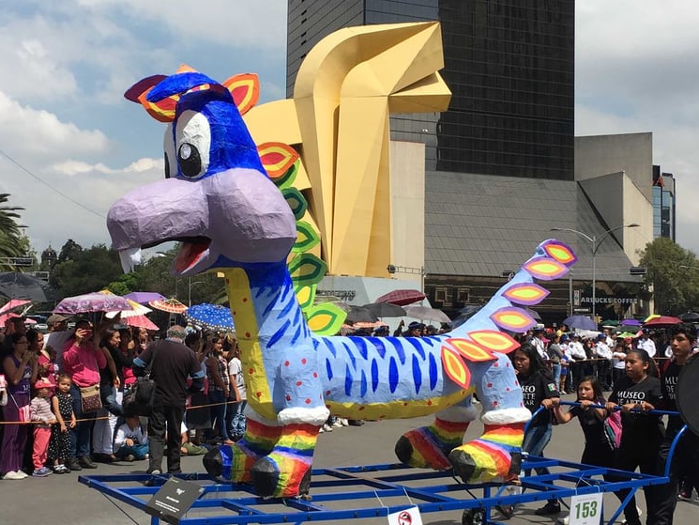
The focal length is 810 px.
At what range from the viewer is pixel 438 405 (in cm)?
539

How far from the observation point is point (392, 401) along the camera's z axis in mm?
5192

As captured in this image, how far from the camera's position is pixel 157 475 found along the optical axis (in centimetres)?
477

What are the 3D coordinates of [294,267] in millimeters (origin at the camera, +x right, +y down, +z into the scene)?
(-380, 32, 5588)

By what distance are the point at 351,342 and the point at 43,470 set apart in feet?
18.6

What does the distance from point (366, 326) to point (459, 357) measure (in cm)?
1209

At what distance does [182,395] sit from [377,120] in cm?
2319

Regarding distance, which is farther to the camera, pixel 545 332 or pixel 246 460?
pixel 545 332

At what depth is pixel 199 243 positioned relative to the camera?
4.74m

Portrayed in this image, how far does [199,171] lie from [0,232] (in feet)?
85.5

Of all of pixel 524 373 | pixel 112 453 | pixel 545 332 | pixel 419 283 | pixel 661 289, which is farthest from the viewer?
pixel 661 289

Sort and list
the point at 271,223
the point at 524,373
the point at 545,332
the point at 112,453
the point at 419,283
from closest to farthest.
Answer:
the point at 271,223 < the point at 524,373 < the point at 112,453 < the point at 545,332 < the point at 419,283

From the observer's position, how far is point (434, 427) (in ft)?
19.6

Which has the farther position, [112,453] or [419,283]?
[419,283]

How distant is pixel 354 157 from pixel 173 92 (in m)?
26.3

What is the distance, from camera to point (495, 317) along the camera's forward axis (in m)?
5.89

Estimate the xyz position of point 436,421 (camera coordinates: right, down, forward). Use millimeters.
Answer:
(643, 1168, 5976)

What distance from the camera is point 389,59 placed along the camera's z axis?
30.7m

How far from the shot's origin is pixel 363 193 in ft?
102

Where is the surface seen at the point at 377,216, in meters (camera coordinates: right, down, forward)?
(1.12, -1.82, 32.17)

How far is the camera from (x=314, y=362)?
487cm

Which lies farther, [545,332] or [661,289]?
[661,289]

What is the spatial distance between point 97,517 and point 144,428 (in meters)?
3.43
